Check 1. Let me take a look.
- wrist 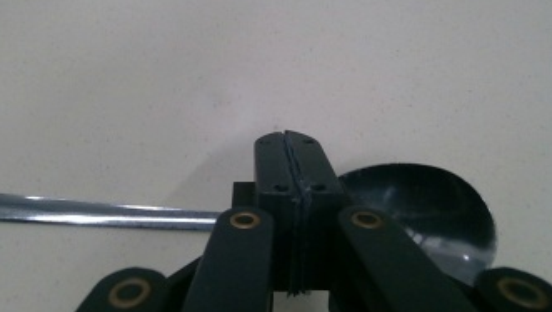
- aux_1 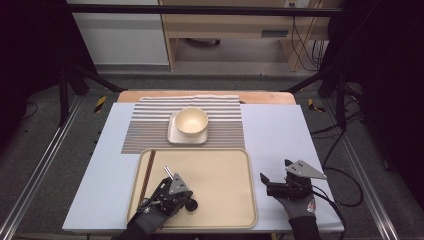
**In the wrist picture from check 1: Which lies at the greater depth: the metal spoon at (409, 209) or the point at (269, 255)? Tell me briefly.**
Probably the metal spoon at (409, 209).

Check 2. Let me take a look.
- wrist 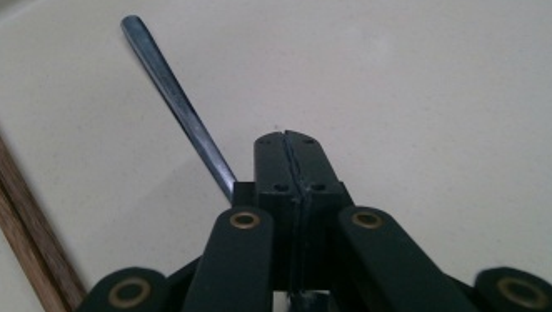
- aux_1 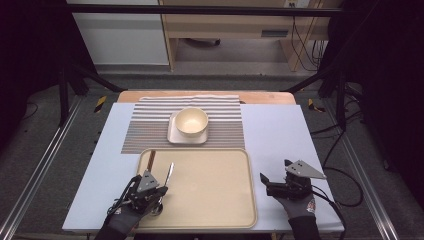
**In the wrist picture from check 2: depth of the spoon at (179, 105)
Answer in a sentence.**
It's about 14.6 cm away.

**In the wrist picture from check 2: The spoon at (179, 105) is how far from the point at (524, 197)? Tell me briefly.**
Close to 13.6 cm.

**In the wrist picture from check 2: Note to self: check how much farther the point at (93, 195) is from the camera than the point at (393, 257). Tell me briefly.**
by 6.6 cm

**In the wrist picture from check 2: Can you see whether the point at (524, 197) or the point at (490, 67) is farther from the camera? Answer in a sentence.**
The point at (490, 67) is deeper.

